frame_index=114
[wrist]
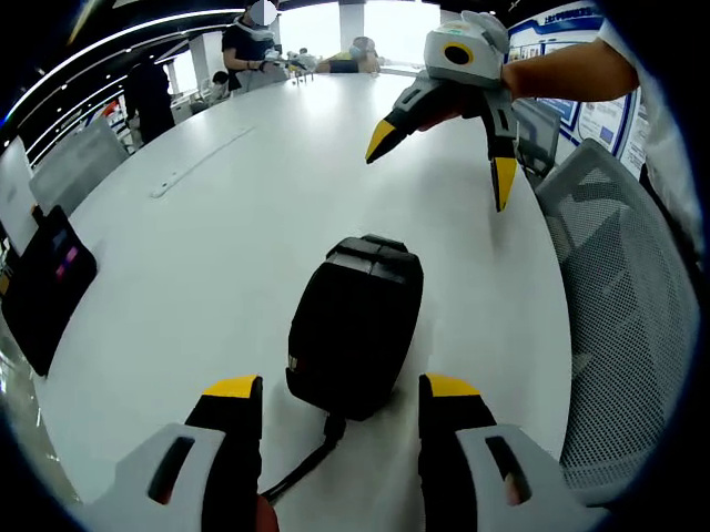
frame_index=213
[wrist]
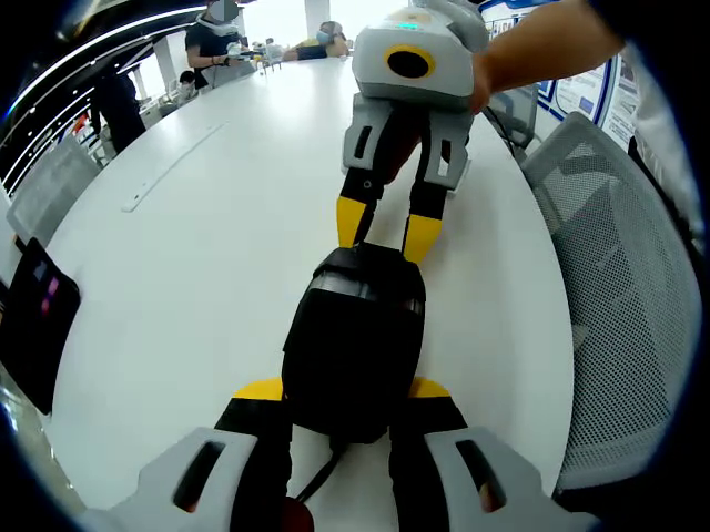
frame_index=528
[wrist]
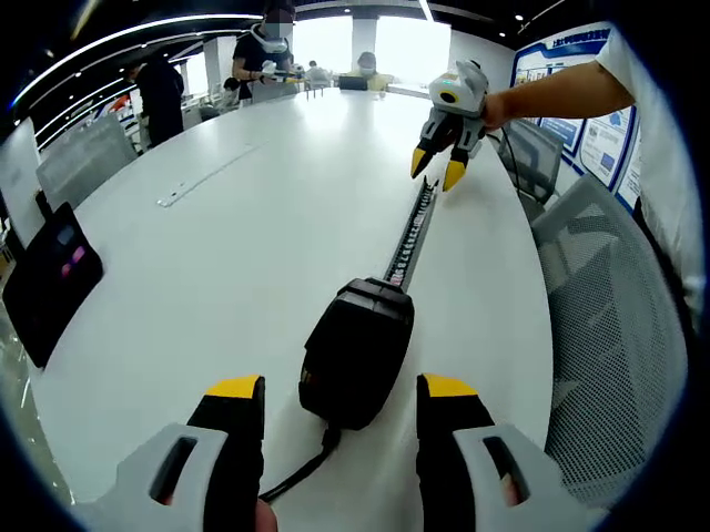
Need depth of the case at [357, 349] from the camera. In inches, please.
Roughly 3.8 inches from the viewpoint.
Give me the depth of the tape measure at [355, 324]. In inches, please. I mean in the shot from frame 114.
Looks like 3.1 inches.
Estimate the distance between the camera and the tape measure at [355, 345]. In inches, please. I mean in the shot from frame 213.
Its depth is about 2.5 inches.
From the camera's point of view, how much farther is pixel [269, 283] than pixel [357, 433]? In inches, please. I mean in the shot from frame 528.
Pixel [269, 283] sits 3.4 inches further back.
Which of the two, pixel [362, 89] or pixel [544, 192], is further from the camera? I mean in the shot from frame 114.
That would be pixel [362, 89].
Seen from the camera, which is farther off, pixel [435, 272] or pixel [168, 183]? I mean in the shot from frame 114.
I'd go with pixel [168, 183].
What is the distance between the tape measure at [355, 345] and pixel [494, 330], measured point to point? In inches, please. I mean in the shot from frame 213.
Just about 5.8 inches.
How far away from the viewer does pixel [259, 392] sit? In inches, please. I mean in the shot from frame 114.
Estimated at 3.6 inches.
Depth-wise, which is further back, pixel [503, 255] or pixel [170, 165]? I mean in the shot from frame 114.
The farther one is pixel [170, 165].
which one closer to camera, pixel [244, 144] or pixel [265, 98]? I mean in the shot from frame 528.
Pixel [244, 144], it seems.
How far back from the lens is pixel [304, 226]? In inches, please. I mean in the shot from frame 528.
The depth is 11.1 inches.
